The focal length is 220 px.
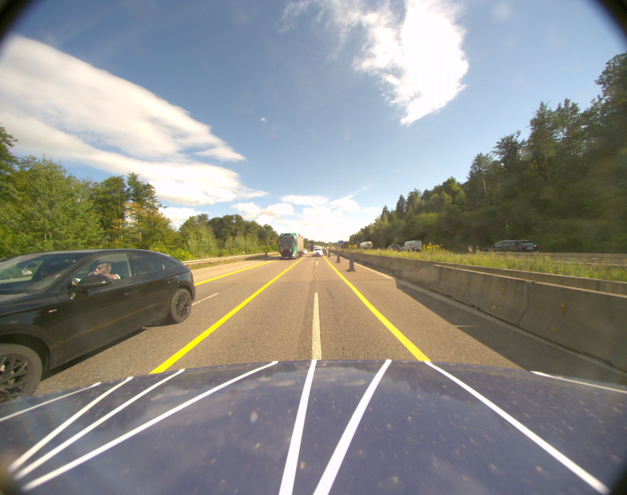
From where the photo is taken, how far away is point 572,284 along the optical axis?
454 cm

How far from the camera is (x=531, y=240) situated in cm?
2807

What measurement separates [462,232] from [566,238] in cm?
1823

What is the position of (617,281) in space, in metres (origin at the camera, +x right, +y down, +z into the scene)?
(5.36, 0.55, 3.90)

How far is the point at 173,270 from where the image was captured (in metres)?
5.00

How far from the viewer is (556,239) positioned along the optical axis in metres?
26.0

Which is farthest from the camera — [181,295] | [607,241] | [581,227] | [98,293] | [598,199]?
[598,199]

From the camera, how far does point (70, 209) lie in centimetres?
1980

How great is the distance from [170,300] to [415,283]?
8.22 meters

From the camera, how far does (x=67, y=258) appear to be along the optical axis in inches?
682

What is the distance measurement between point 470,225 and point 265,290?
43161mm

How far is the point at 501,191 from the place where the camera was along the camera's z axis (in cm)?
6117

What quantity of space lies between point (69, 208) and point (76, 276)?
24.4 m

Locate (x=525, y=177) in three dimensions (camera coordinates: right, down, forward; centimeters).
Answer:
(5662, -1934, 5906)

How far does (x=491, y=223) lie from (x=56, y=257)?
52863mm

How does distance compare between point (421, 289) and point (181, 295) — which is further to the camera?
point (421, 289)

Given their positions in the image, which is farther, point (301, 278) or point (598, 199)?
point (598, 199)

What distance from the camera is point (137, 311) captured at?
3.61 m

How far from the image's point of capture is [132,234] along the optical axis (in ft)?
162

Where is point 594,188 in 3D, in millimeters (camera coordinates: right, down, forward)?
(37390, -8155, 29376)

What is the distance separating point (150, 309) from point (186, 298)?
1.21m

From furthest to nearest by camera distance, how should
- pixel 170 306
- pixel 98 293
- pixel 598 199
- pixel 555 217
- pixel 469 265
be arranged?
pixel 555 217, pixel 598 199, pixel 469 265, pixel 170 306, pixel 98 293

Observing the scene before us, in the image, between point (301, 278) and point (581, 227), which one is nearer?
point (301, 278)
